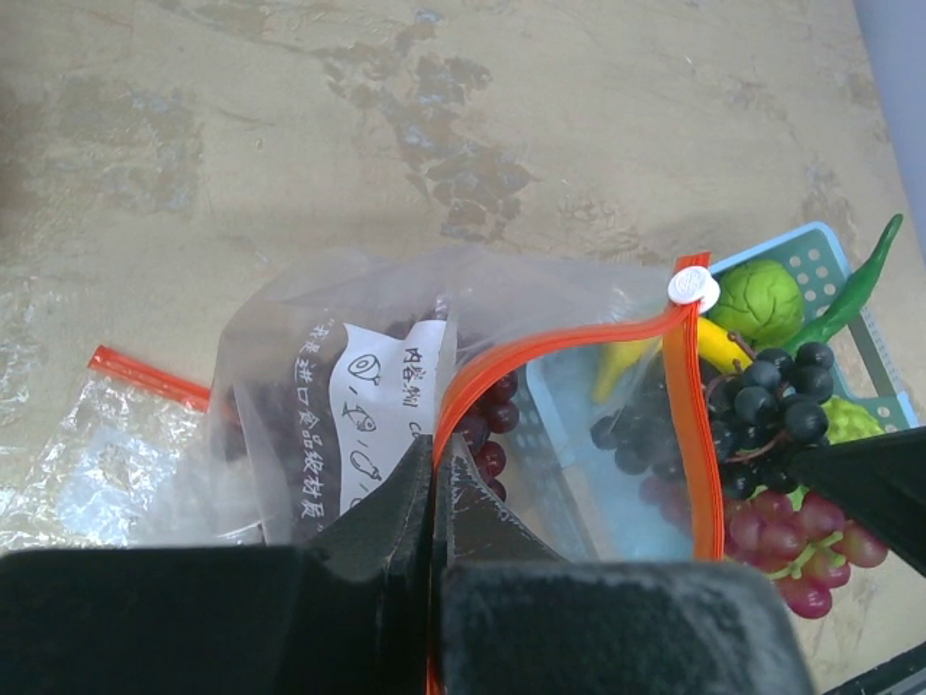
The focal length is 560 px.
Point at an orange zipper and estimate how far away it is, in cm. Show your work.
Pixel: (110, 362)
Edges: (93, 355), (207, 401)
Size in the image = sqrt((207 - 93)**2 + (401 - 355)**2) = 123 px
Physical size ~ 6.2 cm
Depth = focal length * physical size / size in the image = 560 * 6.2 / 123 = 28.2 cm
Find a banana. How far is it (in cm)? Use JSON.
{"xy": [715, 346], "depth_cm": 41.2}
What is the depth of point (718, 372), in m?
0.417
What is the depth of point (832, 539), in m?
0.272
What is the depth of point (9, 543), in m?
0.268
